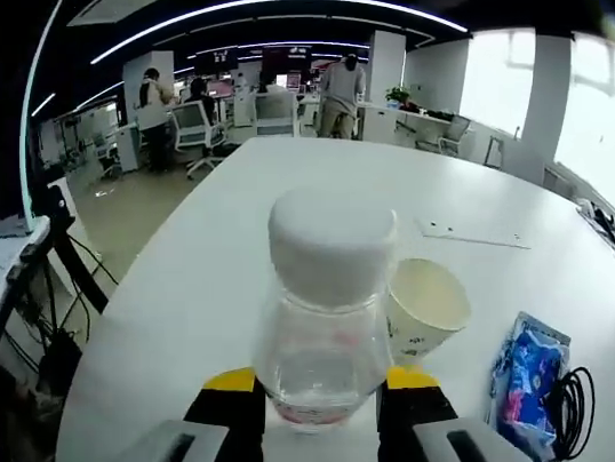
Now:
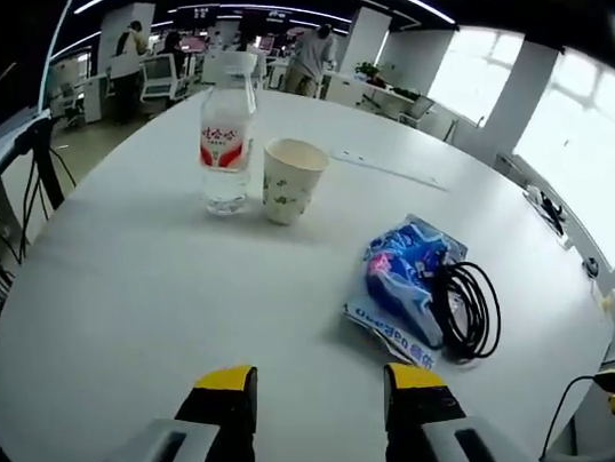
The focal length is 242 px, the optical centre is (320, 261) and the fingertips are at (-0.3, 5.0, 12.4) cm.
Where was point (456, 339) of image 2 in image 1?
[560, 445]
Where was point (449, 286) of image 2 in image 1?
[563, 399]
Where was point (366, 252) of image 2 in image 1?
[492, 383]
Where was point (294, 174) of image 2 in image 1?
[432, 333]
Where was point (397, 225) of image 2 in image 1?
[512, 331]
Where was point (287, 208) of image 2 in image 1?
[414, 356]
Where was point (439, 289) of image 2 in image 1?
[555, 409]
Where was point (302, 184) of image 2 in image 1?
[438, 338]
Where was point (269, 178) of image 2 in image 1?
[395, 329]
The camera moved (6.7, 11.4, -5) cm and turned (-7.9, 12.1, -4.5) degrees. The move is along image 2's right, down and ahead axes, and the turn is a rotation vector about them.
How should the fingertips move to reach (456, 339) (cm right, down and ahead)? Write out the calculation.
Same point in image 1: (560, 445)
Lens distortion: too large to triangulate
Estimated depth ≈ 20.1 cm
Right of the camera ≈ 13.3 cm
Down from the camera ≈ 7.6 cm
Offset = (right, down, depth) - fingertips = (13.3, 7.6, 20.1) - (-0.3, 5.0, 12.4) = (13.6, 2.6, 7.7) cm
Is that point where the fingertips would close? no
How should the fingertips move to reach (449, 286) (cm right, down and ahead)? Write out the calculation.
Same point in image 1: (563, 399)
Lens distortion: too large to triangulate
Estimated depth ≈ 25.7 cm
Right of the camera ≈ 15.4 cm
Down from the camera ≈ 2.9 cm
Offset = (right, down, depth) - fingertips = (15.4, 2.9, 25.7) - (-0.3, 5.0, 12.4) = (15.7, -2.1, 13.3) cm
Is that point where the fingertips would close? no
